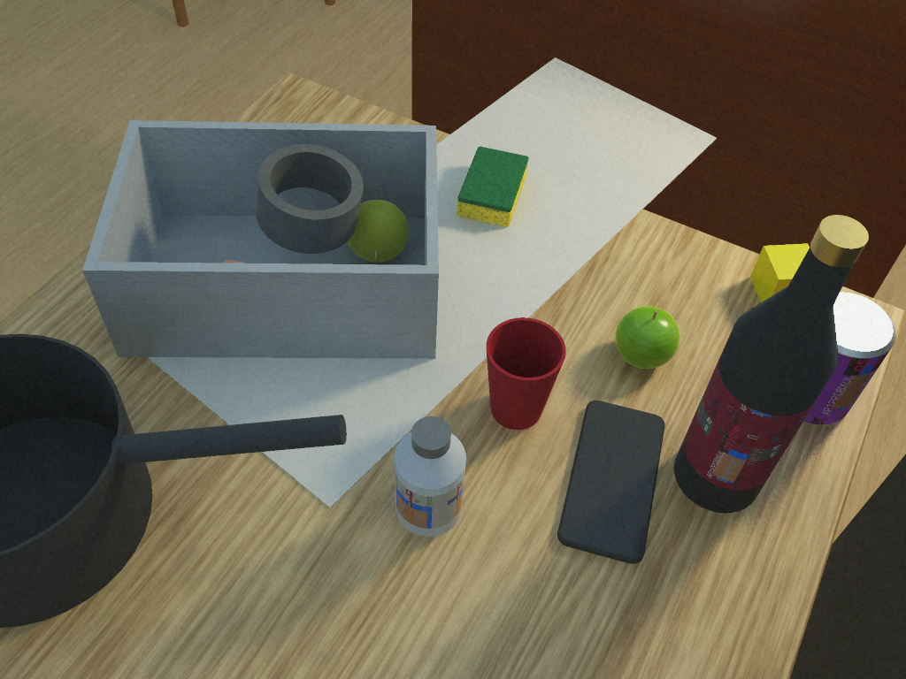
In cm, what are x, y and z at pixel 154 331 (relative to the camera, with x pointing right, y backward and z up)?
(-27.3, -82.9, 0.8)

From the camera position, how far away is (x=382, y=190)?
37.55 inches

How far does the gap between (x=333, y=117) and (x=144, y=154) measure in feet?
0.871

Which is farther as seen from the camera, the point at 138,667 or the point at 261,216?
the point at 261,216

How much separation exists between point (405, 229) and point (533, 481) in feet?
0.949

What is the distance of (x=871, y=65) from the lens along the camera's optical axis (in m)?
1.110

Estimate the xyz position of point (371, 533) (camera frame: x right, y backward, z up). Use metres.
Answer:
(-0.068, -0.756, -0.162)

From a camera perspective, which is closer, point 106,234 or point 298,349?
point 106,234

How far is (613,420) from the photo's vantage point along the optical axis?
0.826 m

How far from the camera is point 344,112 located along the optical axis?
1.102 meters

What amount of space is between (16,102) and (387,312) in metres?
1.653

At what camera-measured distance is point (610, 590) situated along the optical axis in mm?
733

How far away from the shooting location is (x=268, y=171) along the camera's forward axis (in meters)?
0.846

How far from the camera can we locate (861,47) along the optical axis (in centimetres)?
110.1

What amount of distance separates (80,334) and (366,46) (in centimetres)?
157.5

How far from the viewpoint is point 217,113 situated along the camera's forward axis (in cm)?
207.8

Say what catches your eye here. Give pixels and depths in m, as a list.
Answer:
- phone (612, 482): 0.786 m

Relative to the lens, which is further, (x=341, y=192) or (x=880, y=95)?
(x=880, y=95)
